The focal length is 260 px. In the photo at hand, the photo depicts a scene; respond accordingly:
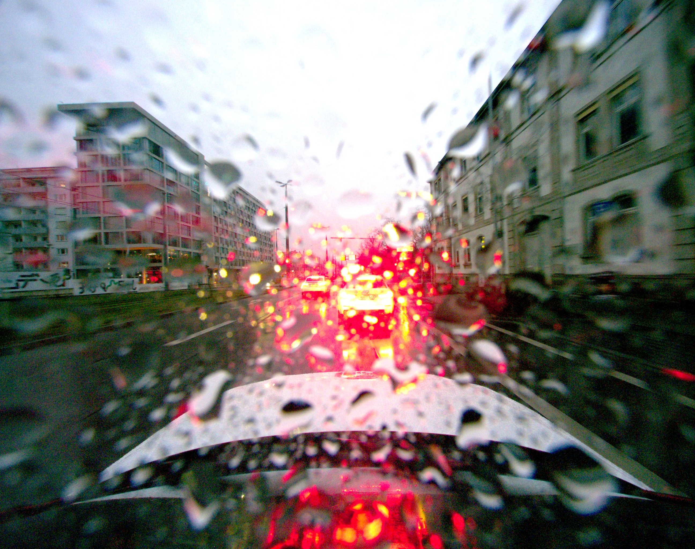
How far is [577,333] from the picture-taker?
6101mm

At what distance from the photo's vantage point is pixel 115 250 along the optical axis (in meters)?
55.5

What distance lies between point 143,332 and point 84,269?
71606mm

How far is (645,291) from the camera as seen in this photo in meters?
8.50

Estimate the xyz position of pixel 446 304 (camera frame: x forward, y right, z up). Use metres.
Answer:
(11.69, 4.22, -1.41)

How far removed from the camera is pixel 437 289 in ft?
55.9

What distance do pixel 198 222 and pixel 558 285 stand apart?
77.2 m

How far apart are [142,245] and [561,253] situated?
64988mm

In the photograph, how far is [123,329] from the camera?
7917 mm

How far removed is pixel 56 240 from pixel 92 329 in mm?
76564

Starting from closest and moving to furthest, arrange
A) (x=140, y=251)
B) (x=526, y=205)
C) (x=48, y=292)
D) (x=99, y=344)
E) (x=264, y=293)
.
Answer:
(x=99, y=344), (x=526, y=205), (x=264, y=293), (x=48, y=292), (x=140, y=251)

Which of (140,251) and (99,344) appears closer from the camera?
(99,344)

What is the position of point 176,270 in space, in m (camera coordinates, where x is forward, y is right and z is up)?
(52.72, -35.57, 0.46)

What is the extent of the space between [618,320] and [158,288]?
40.7 meters

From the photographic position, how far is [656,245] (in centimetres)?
821

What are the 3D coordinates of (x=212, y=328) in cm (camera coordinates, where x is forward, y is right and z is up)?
(755, -406, -159)

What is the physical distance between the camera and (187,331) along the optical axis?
7.09m

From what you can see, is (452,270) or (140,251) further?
(140,251)

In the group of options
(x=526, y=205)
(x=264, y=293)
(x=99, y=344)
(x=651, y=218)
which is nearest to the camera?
(x=99, y=344)

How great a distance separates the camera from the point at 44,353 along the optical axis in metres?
5.46

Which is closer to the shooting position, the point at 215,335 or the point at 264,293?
the point at 215,335

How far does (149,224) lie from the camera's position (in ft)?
172

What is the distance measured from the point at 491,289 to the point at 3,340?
48.2ft
